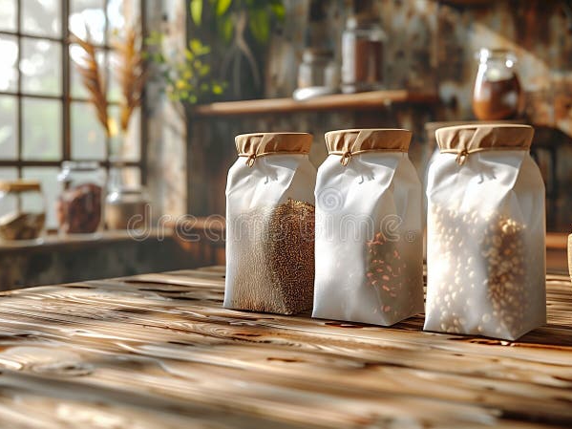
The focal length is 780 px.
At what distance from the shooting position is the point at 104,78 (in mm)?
3320

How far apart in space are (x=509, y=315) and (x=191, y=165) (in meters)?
2.73

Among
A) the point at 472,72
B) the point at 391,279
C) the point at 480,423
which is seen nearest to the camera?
the point at 480,423

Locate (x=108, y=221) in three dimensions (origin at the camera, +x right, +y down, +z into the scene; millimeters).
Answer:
(-717, 27, 3149)

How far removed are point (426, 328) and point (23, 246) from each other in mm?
2055

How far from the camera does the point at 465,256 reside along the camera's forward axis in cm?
80

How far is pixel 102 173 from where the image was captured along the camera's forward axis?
2.97 m

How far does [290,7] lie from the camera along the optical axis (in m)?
3.40

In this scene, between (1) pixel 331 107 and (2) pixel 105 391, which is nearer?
(2) pixel 105 391

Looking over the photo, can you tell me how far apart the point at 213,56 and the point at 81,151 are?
72cm

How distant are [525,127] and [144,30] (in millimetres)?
2858

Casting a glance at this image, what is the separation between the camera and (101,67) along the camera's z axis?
334 centimetres

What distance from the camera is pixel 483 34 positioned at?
9.82 ft

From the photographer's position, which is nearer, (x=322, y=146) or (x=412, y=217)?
(x=412, y=217)

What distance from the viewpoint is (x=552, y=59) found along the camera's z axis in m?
2.89

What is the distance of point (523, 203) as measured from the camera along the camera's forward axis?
2.57 ft

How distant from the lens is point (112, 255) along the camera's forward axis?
2.97 meters

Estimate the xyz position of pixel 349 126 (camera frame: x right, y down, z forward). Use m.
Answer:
(0.26, -0.36, 3.23)

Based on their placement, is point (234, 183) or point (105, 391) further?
point (234, 183)

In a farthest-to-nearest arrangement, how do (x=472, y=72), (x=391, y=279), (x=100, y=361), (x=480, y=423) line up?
(x=472, y=72)
(x=391, y=279)
(x=100, y=361)
(x=480, y=423)

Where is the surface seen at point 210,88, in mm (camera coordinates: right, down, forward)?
(-330, -551, 3422)

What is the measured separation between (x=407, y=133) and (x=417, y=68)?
2.33 metres

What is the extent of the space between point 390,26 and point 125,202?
4.20ft
